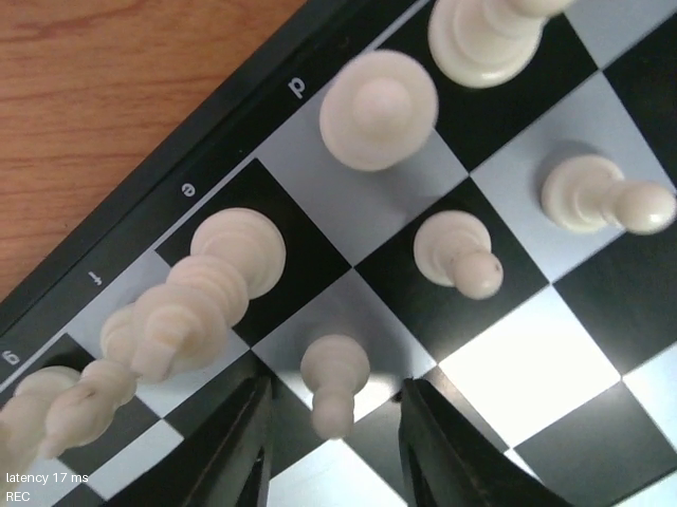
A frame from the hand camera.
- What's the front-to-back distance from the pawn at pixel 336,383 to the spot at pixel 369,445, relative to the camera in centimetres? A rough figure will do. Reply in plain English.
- I'd say 2 centimeters.
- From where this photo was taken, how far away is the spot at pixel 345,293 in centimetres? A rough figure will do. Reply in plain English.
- Close to 9 centimeters.
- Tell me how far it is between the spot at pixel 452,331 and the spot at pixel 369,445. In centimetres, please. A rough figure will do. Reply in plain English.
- My estimate is 4 centimeters.
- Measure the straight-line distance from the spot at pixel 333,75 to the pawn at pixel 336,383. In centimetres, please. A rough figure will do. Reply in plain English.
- About 6 centimeters.
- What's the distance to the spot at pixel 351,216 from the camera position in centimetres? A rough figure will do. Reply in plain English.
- The depth is 9 centimeters.
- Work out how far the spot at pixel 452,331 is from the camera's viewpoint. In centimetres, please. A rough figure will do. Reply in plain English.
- About 10 centimeters.
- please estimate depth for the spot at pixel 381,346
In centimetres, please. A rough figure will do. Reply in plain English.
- Estimated at 10 centimeters.
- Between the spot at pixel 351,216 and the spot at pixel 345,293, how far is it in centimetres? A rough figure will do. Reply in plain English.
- That's roughly 2 centimeters.
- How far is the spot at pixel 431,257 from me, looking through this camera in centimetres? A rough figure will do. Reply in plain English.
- About 8 centimeters.
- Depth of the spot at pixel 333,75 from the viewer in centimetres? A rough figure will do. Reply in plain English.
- Depth: 8 centimeters.
